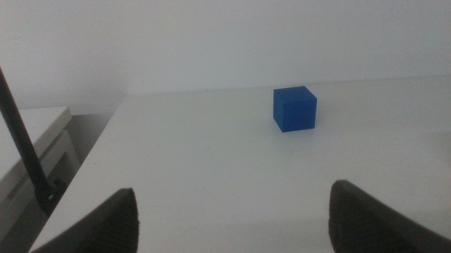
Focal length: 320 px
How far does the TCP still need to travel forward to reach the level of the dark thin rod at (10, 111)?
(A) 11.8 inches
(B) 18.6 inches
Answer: (A)
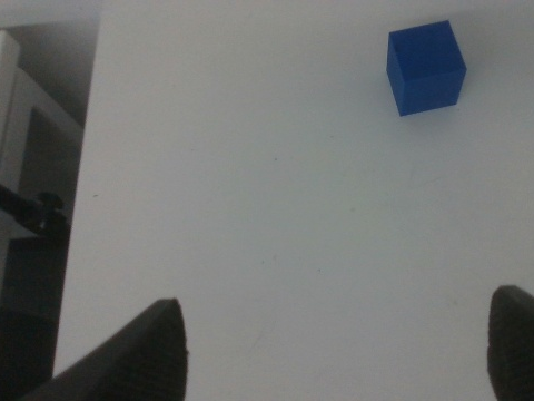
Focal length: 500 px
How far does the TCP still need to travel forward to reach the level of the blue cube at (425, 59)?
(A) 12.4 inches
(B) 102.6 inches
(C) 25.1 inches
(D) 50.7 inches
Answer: (A)
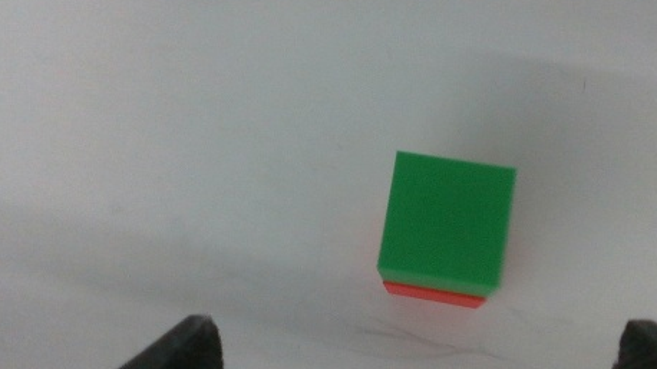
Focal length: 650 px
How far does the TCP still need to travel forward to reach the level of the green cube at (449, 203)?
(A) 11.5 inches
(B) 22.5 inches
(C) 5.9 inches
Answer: (C)
